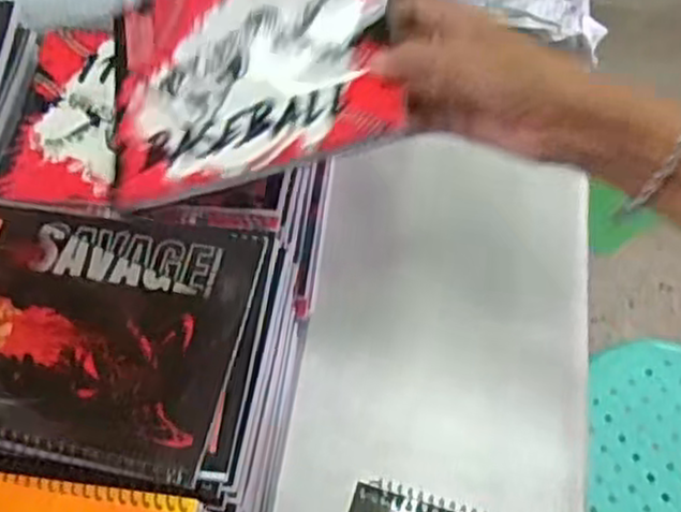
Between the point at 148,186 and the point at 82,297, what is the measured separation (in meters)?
0.078

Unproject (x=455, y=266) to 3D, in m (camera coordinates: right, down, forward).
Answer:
(0.081, 0.008, 0.578)

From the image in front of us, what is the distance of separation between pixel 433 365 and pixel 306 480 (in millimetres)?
113

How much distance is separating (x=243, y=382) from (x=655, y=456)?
452mm

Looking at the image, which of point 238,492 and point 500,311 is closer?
point 238,492

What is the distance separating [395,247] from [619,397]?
0.318 metres

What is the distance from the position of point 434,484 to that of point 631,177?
0.711 ft

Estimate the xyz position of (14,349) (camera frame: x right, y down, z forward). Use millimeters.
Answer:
(-179, 51, 449)

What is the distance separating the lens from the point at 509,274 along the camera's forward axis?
0.567 m

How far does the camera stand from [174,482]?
0.414 meters

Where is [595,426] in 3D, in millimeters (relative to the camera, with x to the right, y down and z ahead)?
(234, 156, 747)

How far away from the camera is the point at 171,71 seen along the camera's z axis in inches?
20.11

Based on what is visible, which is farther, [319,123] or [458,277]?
[458,277]

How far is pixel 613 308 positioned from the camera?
1.396 m

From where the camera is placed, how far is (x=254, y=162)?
0.466 m

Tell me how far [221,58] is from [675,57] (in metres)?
1.370

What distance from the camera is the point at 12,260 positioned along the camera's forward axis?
1.587 ft

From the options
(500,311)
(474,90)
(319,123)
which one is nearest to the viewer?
(474,90)

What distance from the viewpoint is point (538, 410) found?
514 mm

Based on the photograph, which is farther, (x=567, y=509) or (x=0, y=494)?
(x=567, y=509)

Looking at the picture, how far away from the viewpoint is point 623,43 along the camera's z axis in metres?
1.617

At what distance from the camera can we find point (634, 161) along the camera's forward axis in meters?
0.384

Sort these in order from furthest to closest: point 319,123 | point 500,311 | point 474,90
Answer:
point 500,311 > point 319,123 > point 474,90
